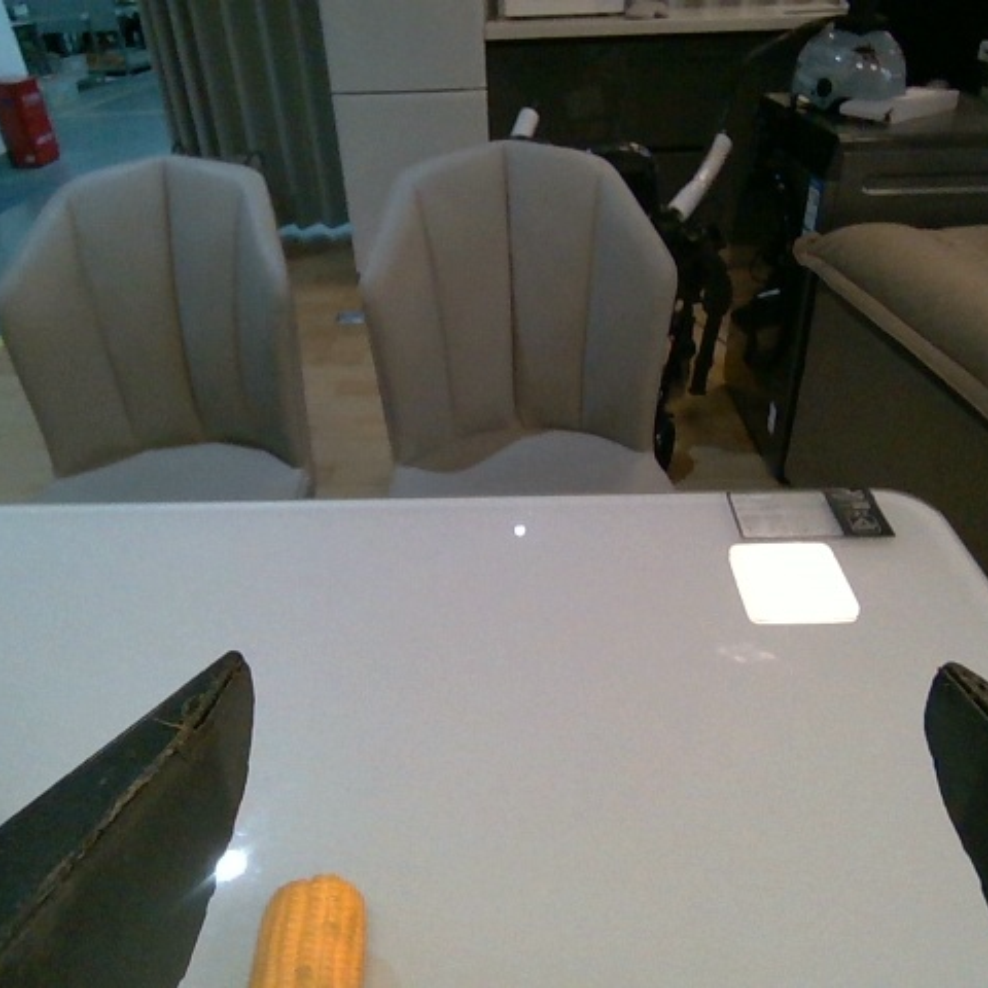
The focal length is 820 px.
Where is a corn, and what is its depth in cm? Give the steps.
Position in the image: (311, 927)
Opposite edges: (260, 931), (363, 931)
Apparent span = 363 − 260 = 103 px
True span ≈ 4.8 cm
Depth = focal length × true span ÷ apparent span = 820 × 4.8 ÷ 103 = 38.2 cm
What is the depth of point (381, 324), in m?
1.09
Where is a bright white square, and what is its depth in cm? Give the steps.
Position in the image: (789, 581)
Opposite edges: (737, 583), (849, 583)
Apparent span = 849 − 737 = 112 px
True span ≈ 9.4 cm
Depth = focal length × true span ÷ apparent span = 820 × 9.4 ÷ 112 = 68.8 cm
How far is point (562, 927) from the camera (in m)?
0.43
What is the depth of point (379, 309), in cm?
107.7
